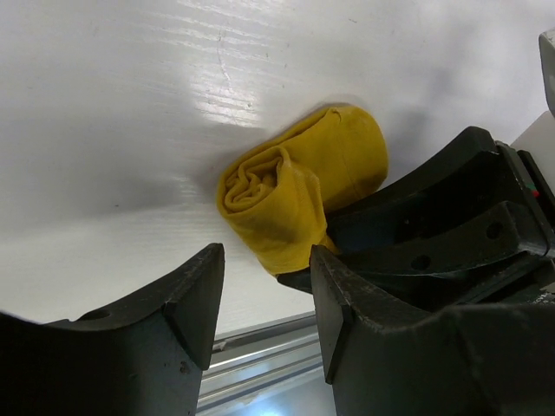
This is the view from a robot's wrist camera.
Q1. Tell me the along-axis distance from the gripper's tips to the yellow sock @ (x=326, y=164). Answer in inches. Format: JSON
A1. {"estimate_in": 2.1}

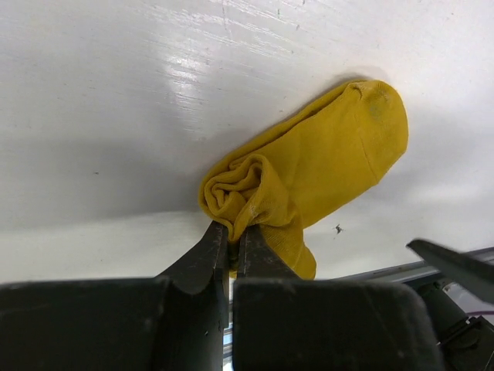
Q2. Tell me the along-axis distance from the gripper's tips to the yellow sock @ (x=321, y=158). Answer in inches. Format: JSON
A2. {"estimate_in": 1.0}

